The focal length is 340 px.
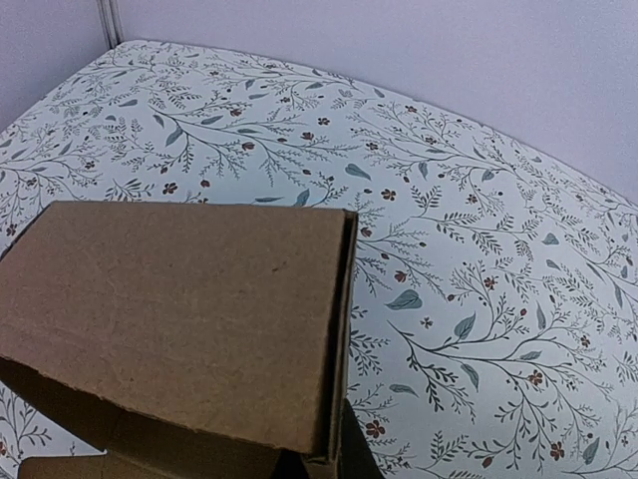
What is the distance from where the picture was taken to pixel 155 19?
53.0 cm

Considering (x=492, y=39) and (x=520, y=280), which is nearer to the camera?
(x=520, y=280)

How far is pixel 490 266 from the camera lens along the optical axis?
323 millimetres

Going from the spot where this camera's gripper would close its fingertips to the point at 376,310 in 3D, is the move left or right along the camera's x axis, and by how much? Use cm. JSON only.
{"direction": "right", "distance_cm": 4.7}

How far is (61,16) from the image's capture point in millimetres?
423

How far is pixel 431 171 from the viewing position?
397 mm

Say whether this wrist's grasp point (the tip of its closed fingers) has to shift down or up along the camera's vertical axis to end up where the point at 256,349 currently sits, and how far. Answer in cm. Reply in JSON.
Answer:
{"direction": "up", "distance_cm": 3.3}

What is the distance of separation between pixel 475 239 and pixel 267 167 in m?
0.24

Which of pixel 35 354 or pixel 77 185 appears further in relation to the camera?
pixel 77 185

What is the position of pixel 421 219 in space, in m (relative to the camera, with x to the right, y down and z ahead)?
(0.107, -0.019, 0.350)

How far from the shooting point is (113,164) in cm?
35.1

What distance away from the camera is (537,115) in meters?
0.43

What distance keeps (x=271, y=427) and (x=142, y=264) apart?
49 mm

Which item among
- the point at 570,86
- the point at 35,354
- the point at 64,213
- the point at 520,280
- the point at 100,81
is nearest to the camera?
the point at 35,354

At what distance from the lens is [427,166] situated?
0.40 m

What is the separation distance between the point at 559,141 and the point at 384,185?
1.125 ft

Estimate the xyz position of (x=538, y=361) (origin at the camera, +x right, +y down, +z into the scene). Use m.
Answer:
(0.209, 0.119, 0.265)

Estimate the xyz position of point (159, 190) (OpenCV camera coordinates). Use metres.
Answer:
(-0.172, -0.051, 0.335)

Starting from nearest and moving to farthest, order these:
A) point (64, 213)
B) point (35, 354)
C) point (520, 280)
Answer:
point (35, 354) → point (64, 213) → point (520, 280)

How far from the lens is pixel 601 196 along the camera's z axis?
432mm

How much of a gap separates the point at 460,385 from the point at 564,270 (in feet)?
0.69

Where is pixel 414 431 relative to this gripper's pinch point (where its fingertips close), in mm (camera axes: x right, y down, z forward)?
(71, 96, 132)

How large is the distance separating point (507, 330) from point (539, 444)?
11.5cm

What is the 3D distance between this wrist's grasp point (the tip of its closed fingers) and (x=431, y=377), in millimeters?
193

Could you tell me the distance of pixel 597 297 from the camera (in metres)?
0.31

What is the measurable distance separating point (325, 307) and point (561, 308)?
0.36 meters
